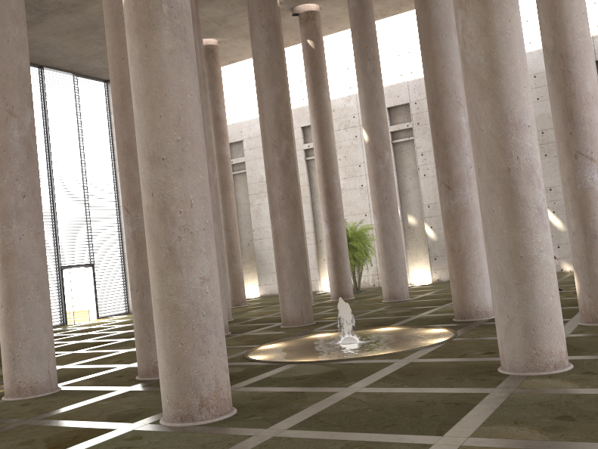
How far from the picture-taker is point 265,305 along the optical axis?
25.1 meters

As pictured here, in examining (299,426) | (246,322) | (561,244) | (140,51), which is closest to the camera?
(299,426)

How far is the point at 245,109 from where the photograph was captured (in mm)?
31287

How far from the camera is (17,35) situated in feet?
35.3

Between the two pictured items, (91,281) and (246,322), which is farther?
(91,281)

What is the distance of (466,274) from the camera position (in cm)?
1376

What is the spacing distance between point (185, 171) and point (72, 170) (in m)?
22.0

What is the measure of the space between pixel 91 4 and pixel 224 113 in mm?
6673

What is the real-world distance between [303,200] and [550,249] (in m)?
21.8

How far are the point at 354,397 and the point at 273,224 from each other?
9.06 meters

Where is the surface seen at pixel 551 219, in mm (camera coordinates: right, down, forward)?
(9226, -183, 24592)

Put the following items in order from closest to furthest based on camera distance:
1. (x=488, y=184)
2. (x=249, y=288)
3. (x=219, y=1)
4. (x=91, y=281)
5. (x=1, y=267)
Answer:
1. (x=488, y=184)
2. (x=1, y=267)
3. (x=219, y=1)
4. (x=91, y=281)
5. (x=249, y=288)

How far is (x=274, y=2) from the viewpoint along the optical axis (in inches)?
661

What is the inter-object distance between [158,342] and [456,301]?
314 inches

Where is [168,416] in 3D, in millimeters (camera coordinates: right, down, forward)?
(-1454, 2141, 7528)

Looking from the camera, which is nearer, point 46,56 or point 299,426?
point 299,426

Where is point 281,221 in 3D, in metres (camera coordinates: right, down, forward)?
(-0.43, -0.08, 16.43)

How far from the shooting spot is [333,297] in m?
23.4

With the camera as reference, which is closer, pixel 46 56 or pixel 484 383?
pixel 484 383

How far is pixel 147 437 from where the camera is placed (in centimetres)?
708

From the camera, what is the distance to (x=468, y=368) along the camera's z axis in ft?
29.0

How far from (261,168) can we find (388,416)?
24.6 meters

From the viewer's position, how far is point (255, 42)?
16714 millimetres
